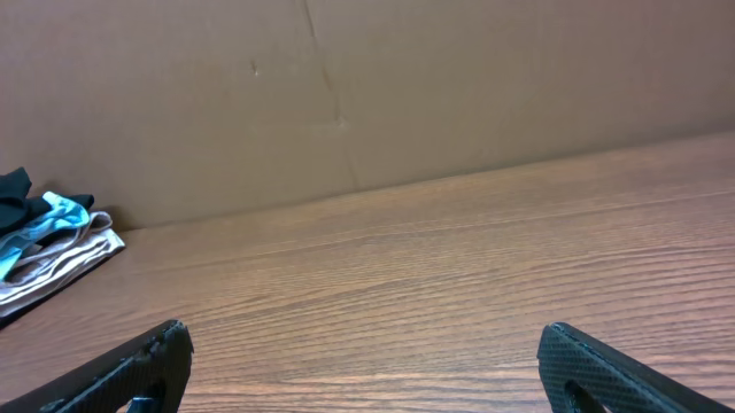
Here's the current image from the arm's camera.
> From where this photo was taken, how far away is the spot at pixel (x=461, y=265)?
16.1 inches
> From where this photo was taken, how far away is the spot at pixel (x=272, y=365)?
13.4 inches
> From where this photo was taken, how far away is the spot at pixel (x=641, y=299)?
12.2 inches
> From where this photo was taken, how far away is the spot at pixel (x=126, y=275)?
22.6 inches
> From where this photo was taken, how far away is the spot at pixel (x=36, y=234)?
21.9 inches
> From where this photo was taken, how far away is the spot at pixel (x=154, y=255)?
24.2 inches
